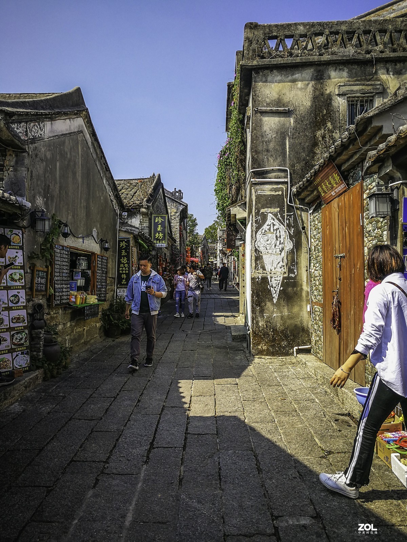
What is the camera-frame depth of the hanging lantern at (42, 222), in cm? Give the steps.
Opposite edges: (42, 209), (42, 232)
Physical size across the view ≈ 37.4 cm
Size in pixels = 232 - 209 = 23 px
Focal length ≈ 380 px
Distance from the camera = focal length · physical size / size in pixels = 380 · 37.4 / 23 = 617.9 cm
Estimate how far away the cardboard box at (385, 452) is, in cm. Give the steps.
Opposite edges: (377, 437), (390, 468)
Physical size across the view ≈ 29.6 cm
Size in pixels = √((390 - 377)² + (468 - 437)²) = 34 px
Distance from the camera = focal length · physical size / size in pixels = 380 · 29.6 / 34 = 330.8 cm
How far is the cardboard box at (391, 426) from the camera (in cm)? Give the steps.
Opposite edges: (377, 433), (402, 427)
Physical size across the view ≈ 23.7 cm
Size in pixels = √((402 - 377)² + (433 - 427)²) = 26 px
Distance from the camera = focal length · physical size / size in pixels = 380 · 23.7 / 26 = 346.4 cm
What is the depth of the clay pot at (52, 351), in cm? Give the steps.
Opposite edges: (54, 341), (54, 362)
Physical size across the view ≈ 33.8 cm
Size in pixels = 362 - 341 = 21 px
Distance from the camera = focal length · physical size / size in pixels = 380 · 33.8 / 21 = 611.6 cm
